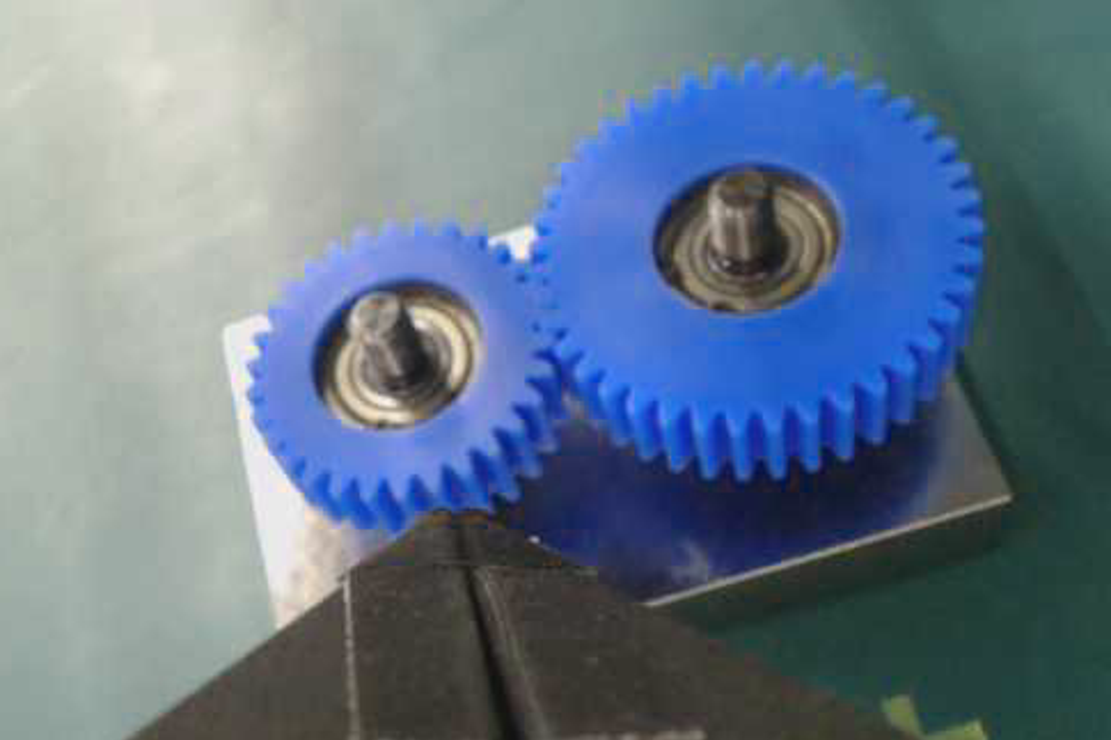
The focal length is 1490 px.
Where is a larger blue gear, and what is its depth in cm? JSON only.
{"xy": [702, 388], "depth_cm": 26.0}
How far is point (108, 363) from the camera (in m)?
0.374
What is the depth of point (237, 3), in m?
0.411
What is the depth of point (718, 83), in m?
0.288
